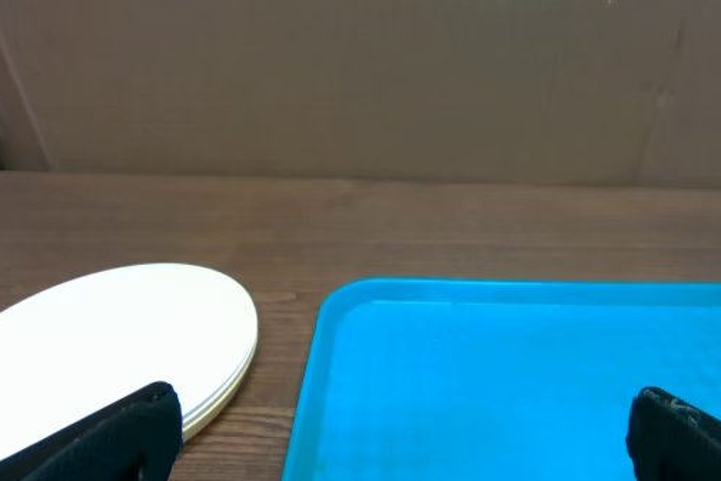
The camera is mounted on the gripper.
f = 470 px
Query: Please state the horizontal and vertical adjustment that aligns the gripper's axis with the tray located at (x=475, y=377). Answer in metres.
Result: 0.048 meters right, then 0.151 meters down
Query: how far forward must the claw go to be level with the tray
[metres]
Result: Approximately 0.175 meters
